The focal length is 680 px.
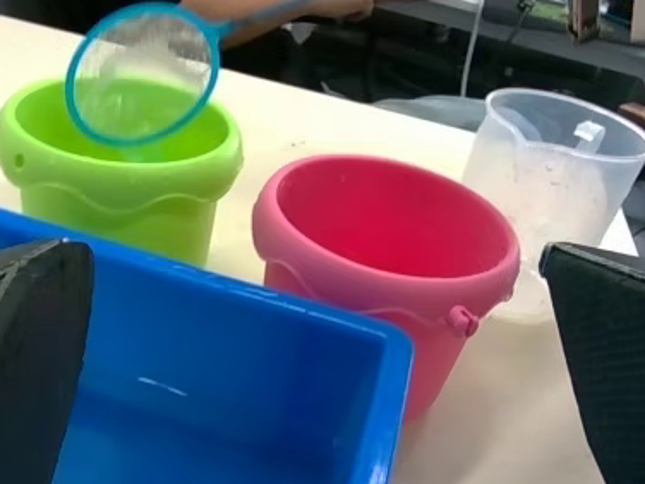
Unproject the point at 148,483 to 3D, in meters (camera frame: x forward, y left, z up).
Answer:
(0.232, 0.062, -0.086)

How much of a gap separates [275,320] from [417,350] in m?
0.06

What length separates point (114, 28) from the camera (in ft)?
1.00

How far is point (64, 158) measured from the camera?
0.28 meters

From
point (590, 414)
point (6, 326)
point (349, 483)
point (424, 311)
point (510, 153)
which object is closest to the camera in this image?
point (6, 326)

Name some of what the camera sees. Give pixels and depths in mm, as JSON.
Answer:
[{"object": "cup", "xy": [560, 187], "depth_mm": 350}]

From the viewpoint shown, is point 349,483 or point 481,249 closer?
point 349,483

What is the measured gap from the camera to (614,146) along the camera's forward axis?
1.246ft

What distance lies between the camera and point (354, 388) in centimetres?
23.7

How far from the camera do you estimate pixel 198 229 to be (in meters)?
0.32

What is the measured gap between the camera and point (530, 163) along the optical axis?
34.8 centimetres

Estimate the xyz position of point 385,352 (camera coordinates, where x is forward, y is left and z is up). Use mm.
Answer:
(224, -20, -37)

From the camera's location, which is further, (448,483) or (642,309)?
(448,483)

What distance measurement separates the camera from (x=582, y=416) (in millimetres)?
92

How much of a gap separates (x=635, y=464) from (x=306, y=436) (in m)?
0.18

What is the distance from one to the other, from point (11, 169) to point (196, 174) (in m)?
0.08

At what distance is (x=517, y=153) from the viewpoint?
13.73 inches

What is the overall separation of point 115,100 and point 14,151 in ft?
0.18
